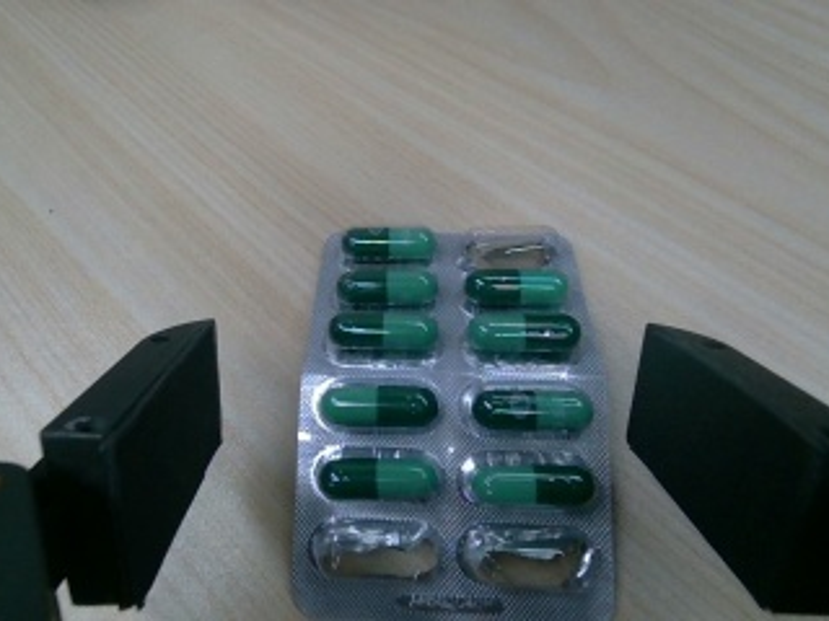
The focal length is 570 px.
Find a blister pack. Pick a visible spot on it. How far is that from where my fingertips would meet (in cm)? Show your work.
Where the fingertips would meet: at (414, 343), depth ≈ 11.2 cm
Blister pack: at (452, 503), depth ≈ 10.0 cm
Forward = object depth − fingertip depth = 10.0 − 11.2 = -1.2 cm
Right of the fingertips ≈ 0.6 cm
Down from the fingertips ≈ 2.8 cm
Total distance = √(forward² + right² + down²) = √((-1.2)² + 0.6² + 2.8²) = 3.1 cm
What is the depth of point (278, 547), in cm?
10.7
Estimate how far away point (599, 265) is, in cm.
12.9
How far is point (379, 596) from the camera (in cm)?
10.0
